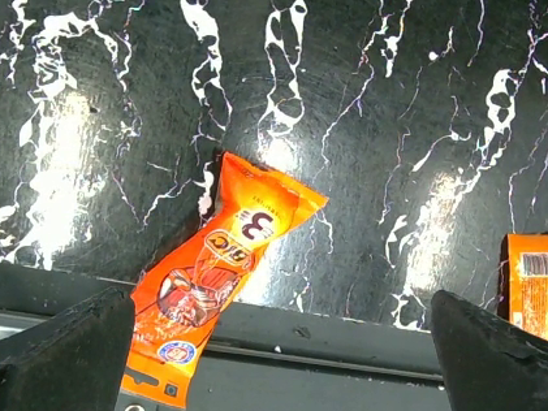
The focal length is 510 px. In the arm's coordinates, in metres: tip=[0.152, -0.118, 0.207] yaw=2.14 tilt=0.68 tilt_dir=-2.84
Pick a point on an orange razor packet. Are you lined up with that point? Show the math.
Orange razor packet: pixel (181, 295)
Going straight down, the gripper lands at: (232, 216)
Error right in the image ≈ -0.032 m
Error up in the image ≈ -0.051 m
Image right, in the arm's axes = (cos(yaw), sin(yaw)) = (cos(2.14), sin(2.14)) = (-0.539, 0.842)
Image up, in the arm's axes = (-sin(yaw), cos(yaw)) = (-0.842, -0.539)
Move = error right * image right + error up * image up = -0.032 * (-0.539, 0.842) + (-0.051) * (-0.842, -0.539) = (0.060, 0.001) m
Goal = tip + move = (0.152, -0.118) + (0.060, 0.001) = (0.212, -0.117) m
Distance to move = sqrt(0.060^2 + 0.001^2) = 0.060 m
Lined up (within 0.02 m)? 0.060 >= 0.02, so no
